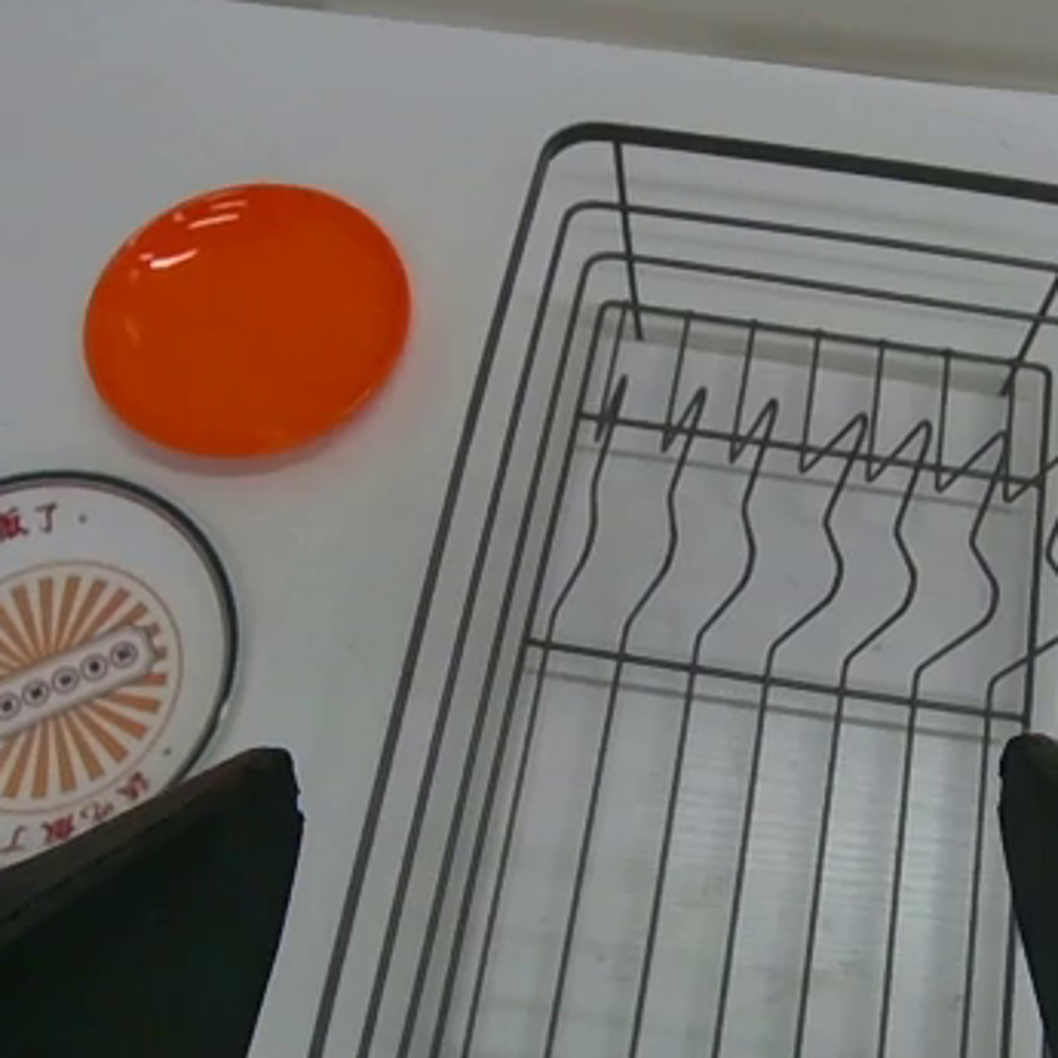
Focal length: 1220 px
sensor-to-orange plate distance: 576 millimeters.
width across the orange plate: 149 millimeters.
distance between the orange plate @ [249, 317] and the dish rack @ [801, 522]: 281 millimeters.
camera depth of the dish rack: 544 millimeters.
